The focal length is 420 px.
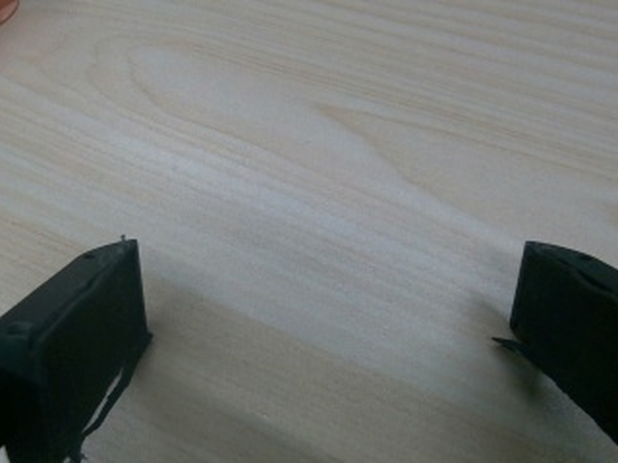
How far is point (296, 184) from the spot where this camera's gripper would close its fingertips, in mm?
24

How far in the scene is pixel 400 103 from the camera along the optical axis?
135 millimetres

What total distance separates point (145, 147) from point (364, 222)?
0.068 m

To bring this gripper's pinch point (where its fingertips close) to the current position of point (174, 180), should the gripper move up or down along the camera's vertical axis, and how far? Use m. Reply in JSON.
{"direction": "up", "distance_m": 0.023}

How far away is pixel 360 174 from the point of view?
12.1cm

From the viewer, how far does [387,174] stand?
0.121 m

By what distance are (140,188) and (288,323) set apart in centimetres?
5.7

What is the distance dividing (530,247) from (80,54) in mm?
150

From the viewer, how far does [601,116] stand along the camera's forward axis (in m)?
0.135

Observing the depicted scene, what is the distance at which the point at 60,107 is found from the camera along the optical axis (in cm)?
13.0

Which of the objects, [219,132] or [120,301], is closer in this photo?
[120,301]

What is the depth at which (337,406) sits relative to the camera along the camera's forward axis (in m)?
0.091

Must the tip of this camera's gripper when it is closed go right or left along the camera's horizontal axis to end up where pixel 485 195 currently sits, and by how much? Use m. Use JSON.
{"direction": "right", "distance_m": 0.046}

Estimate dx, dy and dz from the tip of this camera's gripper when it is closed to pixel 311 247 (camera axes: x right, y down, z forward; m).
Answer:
(-0.003, -0.004, -0.003)

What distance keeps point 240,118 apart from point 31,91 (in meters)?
0.071

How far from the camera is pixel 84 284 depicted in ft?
0.216

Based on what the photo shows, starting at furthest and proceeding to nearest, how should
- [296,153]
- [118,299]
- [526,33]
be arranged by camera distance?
[526,33]
[296,153]
[118,299]

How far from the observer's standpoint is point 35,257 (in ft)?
0.344

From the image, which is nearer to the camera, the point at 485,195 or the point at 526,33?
the point at 485,195

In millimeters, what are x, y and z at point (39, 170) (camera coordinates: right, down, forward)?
(-79, -18, 118)

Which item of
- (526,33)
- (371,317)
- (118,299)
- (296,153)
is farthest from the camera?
(526,33)

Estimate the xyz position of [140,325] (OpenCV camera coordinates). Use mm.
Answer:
(-36, 20, 88)

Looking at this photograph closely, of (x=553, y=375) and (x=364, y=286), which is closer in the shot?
(x=553, y=375)

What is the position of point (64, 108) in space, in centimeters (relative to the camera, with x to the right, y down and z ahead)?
(-7.8, -3.9, 12.9)

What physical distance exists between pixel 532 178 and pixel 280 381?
90 millimetres

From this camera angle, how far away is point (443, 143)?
127mm

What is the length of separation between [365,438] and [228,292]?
1.78 inches
